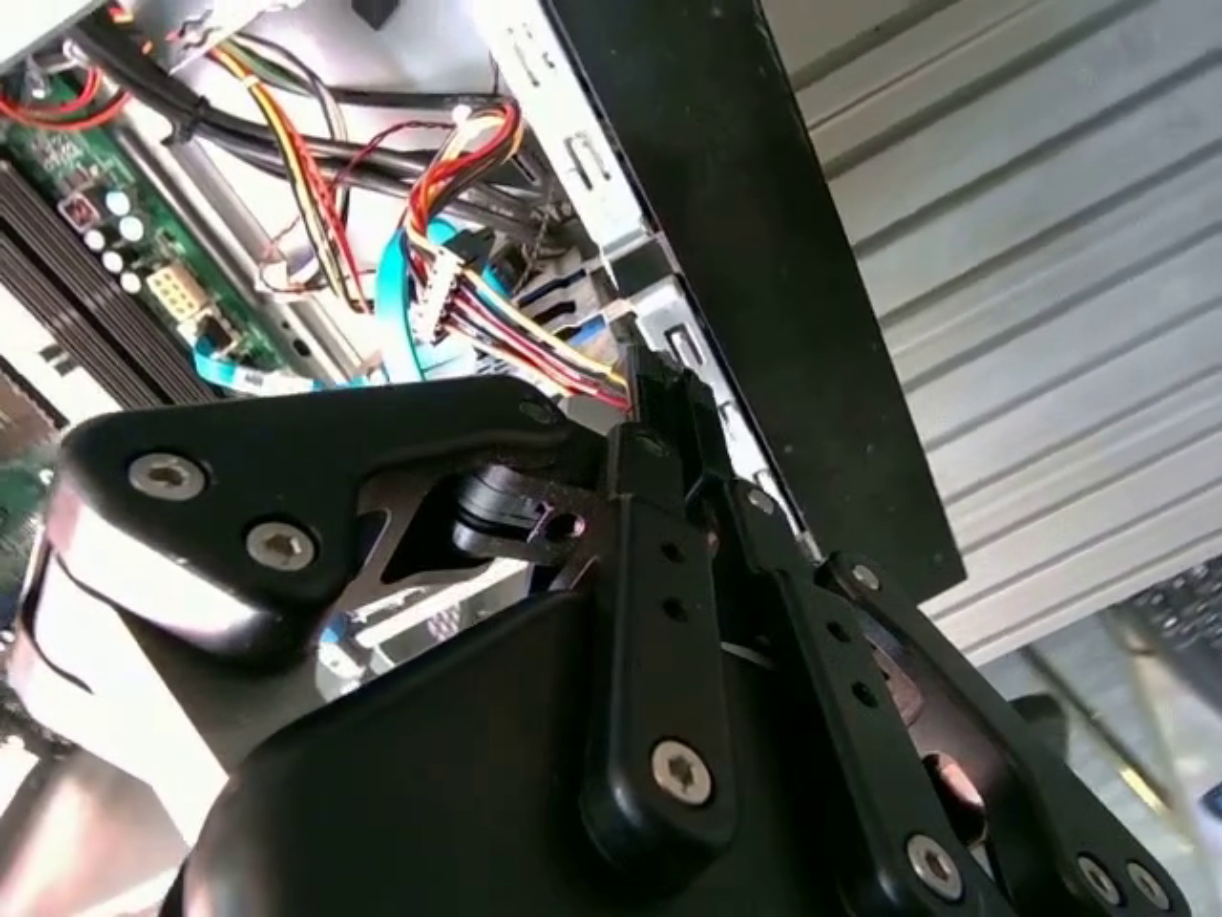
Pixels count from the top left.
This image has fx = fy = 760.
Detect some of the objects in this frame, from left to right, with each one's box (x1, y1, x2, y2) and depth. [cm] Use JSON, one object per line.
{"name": "green circuit board", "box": [0, 124, 288, 371], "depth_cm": 27.5}
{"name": "black cable", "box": [73, 17, 533, 225], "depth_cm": 20.7}
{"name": "blue cable", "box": [193, 342, 378, 395], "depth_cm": 27.1}
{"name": "multicolored wire bundle", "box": [210, 48, 369, 313], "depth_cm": 23.8}
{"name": "black cable", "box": [269, 80, 504, 113], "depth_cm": 28.8}
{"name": "blue cable", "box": [374, 229, 424, 382], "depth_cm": 17.3}
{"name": "multicolored wire bundle", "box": [403, 101, 628, 409], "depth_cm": 16.1}
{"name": "black keyboard", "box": [1113, 558, 1222, 820], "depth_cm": 58.8}

